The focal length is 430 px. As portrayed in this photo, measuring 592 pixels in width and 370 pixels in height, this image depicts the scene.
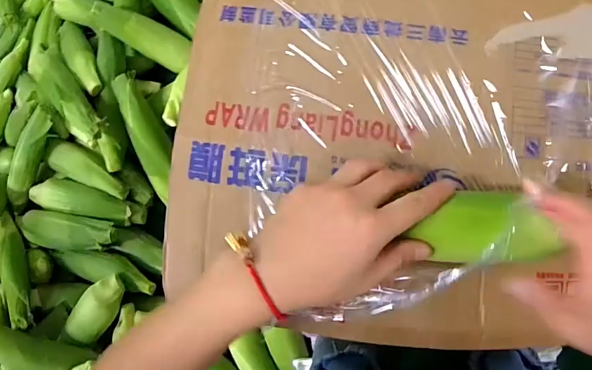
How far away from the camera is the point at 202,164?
38.5 centimetres

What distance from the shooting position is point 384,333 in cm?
36.4

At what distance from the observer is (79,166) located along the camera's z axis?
26.76 inches

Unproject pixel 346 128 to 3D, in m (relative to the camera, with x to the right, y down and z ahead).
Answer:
(0.043, -0.048, 0.363)

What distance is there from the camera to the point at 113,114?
2.103 feet

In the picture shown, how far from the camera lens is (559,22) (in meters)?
0.317

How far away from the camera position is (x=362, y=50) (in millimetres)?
364

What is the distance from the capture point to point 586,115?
31.4 centimetres

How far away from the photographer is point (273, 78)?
1.240ft

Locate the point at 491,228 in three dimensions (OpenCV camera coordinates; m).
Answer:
(0.143, 0.035, 0.299)

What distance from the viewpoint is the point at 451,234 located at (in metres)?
0.304
